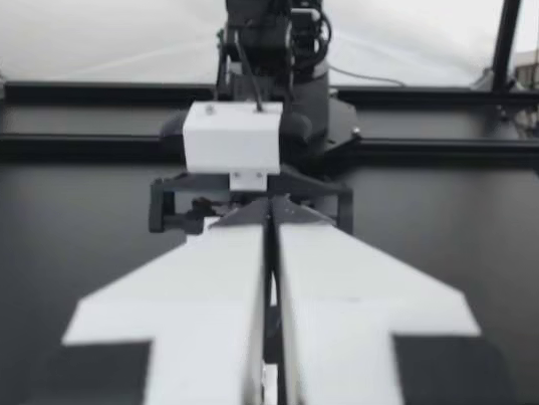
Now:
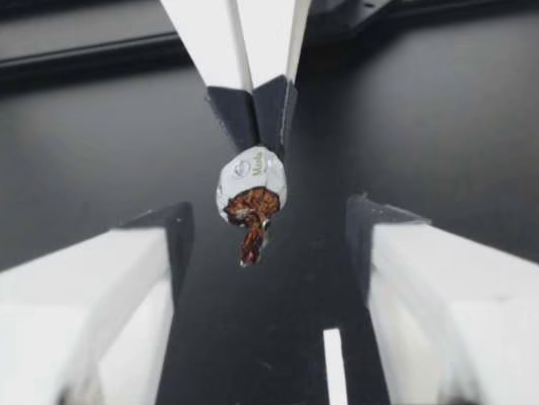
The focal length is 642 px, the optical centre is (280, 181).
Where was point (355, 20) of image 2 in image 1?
[320, 151]
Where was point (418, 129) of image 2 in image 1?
[358, 237]
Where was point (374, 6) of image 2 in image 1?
[335, 143]
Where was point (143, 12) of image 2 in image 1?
[148, 118]
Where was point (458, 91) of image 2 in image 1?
[392, 215]
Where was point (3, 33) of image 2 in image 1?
[25, 114]
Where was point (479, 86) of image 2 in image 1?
[408, 214]
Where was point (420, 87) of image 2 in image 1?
[363, 208]
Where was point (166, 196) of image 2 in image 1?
[152, 257]
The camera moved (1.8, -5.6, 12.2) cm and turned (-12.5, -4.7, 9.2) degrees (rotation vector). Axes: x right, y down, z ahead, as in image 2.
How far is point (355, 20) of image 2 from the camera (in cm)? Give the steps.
Same point in image 1: (320, 151)
Lens distortion: small
With the camera's turn undone = (320, 151) rotated by (12.5, 4.7, -9.2) degrees = (358, -4)
Parallax in y = -4 - 20 = -24 px
Pixels from centre = -4 - 181 = -185 px
Depth = (focal length × move down - pixels from centre × move ahead) / parallax = (642 × (-5.6) - (-185) × 12.2) / (-24) = (-3595.2 - (-2257)) / (-24) = -1338.2 / (-24) = 55.8 cm
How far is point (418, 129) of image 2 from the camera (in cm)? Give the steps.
Same point in image 1: (358, 237)
Lens distortion: small
With the camera's turn undone = (358, 237) rotated by (12.5, 4.7, -9.2) degrees = (410, 79)
Parallax in y = 79 - 129 = -50 px
Pixels from centre = 79 - 181 = -102 px
Depth = (focal length × move down - pixels from centre × move ahead) / parallax = (642 × (-5.6) - (-102) × 12.2) / (-50) = (-3595.2 - (-1244.4)) / (-50) = -2350.8 / (-50) = 47.0 cm
